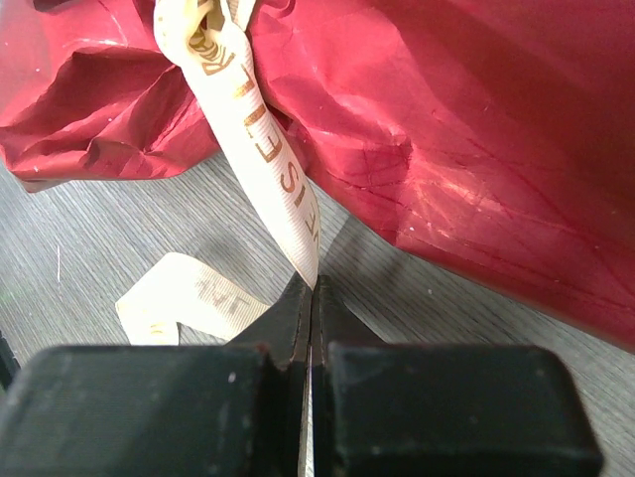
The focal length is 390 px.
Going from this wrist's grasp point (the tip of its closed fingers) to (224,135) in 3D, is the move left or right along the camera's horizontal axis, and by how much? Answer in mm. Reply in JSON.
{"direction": "left", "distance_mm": 22}

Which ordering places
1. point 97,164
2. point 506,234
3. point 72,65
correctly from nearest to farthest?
point 506,234, point 72,65, point 97,164

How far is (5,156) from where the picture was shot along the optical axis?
5.72 inches

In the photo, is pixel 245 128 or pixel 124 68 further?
pixel 124 68

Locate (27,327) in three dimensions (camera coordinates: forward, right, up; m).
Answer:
(0.278, -0.211, -0.065)

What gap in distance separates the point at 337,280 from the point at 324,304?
0.138ft

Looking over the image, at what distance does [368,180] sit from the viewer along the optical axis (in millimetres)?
97

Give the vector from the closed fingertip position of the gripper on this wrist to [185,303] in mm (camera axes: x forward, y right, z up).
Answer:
(14, -54, -10)

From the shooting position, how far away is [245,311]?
166mm

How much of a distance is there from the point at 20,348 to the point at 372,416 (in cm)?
34.7

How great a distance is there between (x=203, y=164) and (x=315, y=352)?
130 millimetres

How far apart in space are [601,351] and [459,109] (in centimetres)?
8.3

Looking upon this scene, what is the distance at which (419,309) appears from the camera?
0.13m

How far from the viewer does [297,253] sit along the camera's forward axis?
116 millimetres

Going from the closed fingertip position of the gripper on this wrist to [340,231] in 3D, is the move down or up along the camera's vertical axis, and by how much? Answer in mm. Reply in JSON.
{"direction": "up", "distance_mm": 21}

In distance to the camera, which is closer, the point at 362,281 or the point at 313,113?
the point at 313,113

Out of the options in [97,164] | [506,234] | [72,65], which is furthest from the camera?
[97,164]

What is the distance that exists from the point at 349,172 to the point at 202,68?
45mm

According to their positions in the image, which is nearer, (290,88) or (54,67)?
(290,88)

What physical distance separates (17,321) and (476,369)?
35.1 cm

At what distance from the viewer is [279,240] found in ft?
0.37

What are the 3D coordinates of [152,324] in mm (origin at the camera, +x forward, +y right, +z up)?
(195, -84, -44)

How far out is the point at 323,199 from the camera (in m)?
0.15

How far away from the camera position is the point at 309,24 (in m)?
0.09

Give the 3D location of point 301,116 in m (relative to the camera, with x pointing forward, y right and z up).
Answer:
(0.096, -0.004, 0.030)

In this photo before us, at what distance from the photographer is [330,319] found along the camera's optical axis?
0.10 m

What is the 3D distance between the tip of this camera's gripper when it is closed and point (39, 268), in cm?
22.4
